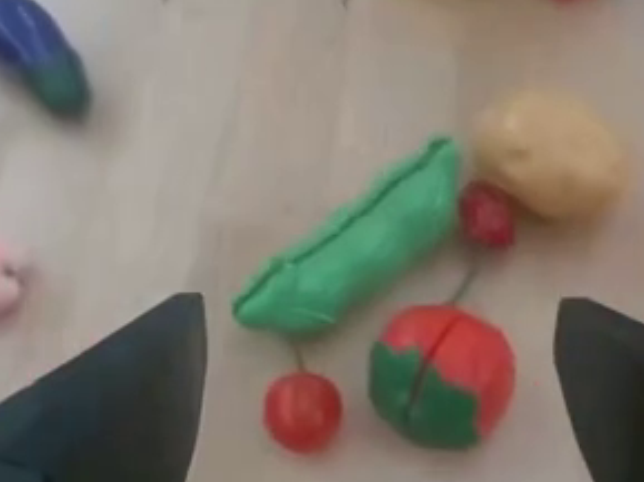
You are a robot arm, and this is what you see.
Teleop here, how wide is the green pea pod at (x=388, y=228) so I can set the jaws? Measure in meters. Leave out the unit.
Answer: 0.030
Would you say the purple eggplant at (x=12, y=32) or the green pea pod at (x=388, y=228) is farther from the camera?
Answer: purple eggplant
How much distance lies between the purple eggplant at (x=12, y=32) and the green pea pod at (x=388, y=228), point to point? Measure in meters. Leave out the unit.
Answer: 0.183
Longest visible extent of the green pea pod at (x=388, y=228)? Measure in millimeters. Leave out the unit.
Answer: 87
